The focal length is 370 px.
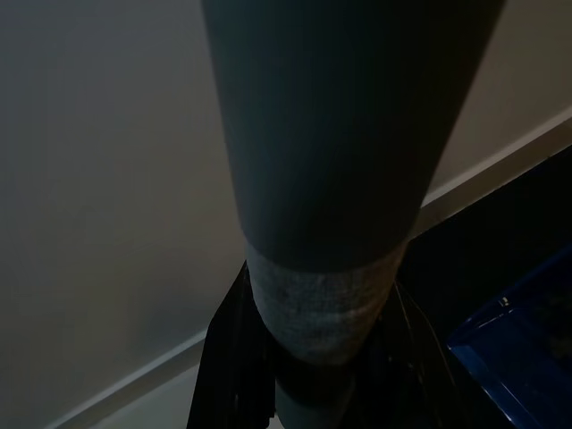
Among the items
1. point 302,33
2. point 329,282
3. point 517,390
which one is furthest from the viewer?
point 517,390

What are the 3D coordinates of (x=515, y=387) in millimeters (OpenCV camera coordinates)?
(360, 275, 569)

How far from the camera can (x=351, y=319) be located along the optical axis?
60mm

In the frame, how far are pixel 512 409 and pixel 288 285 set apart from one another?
68.3 centimetres

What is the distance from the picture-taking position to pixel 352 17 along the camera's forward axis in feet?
0.111

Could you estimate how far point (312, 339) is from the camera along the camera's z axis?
6.2 centimetres

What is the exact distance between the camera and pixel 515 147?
669 mm

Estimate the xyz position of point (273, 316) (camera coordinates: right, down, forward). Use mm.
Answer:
(-2, 18, 63)

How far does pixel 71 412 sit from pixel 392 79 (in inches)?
42.06

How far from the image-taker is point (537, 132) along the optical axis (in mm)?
662

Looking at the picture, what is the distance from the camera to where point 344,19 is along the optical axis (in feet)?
0.111

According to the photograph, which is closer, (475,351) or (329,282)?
(329,282)

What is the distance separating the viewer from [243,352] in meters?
0.063

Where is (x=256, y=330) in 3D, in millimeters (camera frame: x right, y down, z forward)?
(-6, 21, 66)

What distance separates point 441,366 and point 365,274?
0.026 m

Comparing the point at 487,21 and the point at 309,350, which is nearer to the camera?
the point at 487,21

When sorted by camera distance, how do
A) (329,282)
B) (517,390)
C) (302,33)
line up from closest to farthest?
1. (302,33)
2. (329,282)
3. (517,390)

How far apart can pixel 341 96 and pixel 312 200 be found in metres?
0.015

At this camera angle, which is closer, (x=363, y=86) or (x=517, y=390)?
(x=363, y=86)

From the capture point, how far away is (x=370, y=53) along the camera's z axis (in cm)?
3.5

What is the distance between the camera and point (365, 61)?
0.117 ft

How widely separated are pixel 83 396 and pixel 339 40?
3.311 feet

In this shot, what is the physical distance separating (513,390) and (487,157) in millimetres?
395
